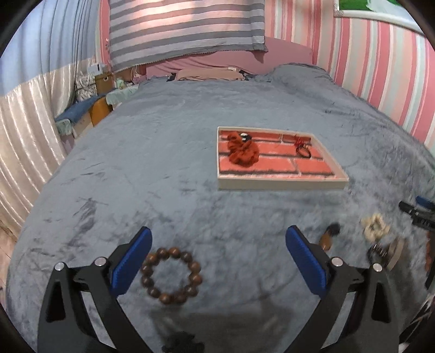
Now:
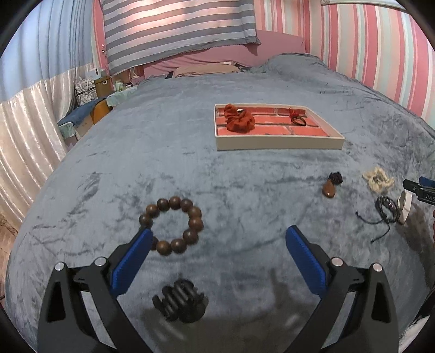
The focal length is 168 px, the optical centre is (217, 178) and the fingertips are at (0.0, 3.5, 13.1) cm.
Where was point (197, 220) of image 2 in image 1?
[196, 276]
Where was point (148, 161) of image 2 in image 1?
[146, 195]
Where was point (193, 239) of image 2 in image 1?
[193, 293]
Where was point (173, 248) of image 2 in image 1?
[174, 300]
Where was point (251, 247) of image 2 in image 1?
[246, 301]
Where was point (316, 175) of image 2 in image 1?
[315, 224]
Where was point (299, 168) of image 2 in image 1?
[300, 217]
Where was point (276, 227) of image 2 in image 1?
[270, 284]
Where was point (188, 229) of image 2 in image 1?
[188, 285]
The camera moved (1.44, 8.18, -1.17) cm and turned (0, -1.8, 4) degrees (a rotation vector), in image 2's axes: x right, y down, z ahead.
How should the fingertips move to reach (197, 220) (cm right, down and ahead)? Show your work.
In image 1: (196, 276)
Lens distortion: too large to triangulate
Depth by eye ≈ 21.4 cm
Right of the camera ≈ -2.7 cm
Down from the camera ≈ 5.5 cm
Offset = (right, down, depth) − fingertips = (-2.7, 5.5, 21.4) − (0.0, 3.5, 13.1) = (-2.7, 2.0, 8.3) cm
If I closed now, would that point be between the fingertips? no
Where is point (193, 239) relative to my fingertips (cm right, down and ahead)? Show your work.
In image 1: (193, 293)
Lens distortion: too large to triangulate
Depth by eye ≈ 19.8 cm
Right of the camera ≈ -3.0 cm
Down from the camera ≈ 7.7 cm
Offset = (right, down, depth) − fingertips = (-3.0, 7.7, 19.8) − (0.0, 3.5, 13.1) = (-3.0, 4.2, 6.7) cm
If I closed now, would that point be between the fingertips? no
